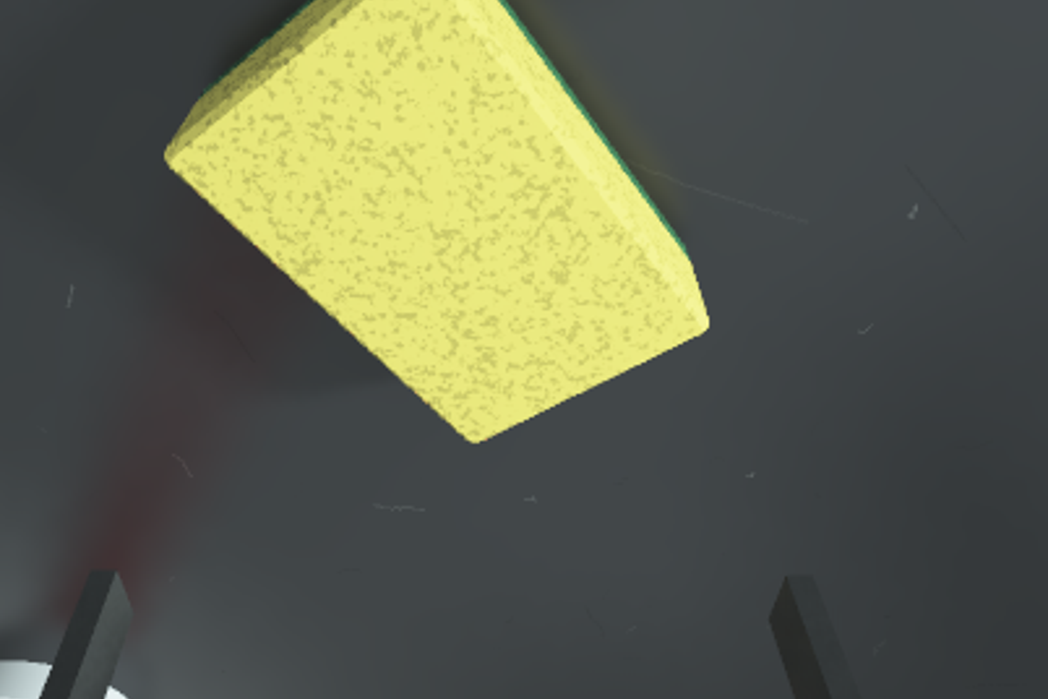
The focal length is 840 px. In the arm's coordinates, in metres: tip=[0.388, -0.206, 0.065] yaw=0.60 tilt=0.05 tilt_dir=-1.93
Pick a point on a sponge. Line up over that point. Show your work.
Sponge: at (441, 189)
Going straight down, the gripper lands at: (469, 187)
Error right in the image ≈ -0.006 m
Error up in the image ≈ -0.001 m
Image right, in the arm's axes = (cos(yaw), sin(yaw)) = (cos(0.60), sin(0.60)) = (0.825, 0.565)
Image up, in the arm's axes = (-sin(yaw), cos(yaw)) = (-0.565, 0.825)
Move = error right × image right + error up × image up = -0.006 × (0.825, 0.565) + (-0.001) × (-0.565, 0.825) = (-0.004, -0.004) m
Target = tip + move = (0.388, -0.206) + (-0.004, -0.004) = (0.384, -0.210) m
Length of the move = √((-0.004)² + (-0.004)²) = 0.006 m
Lined up before moving (within 0.02 m)? 0.006 < 0.02, so yes
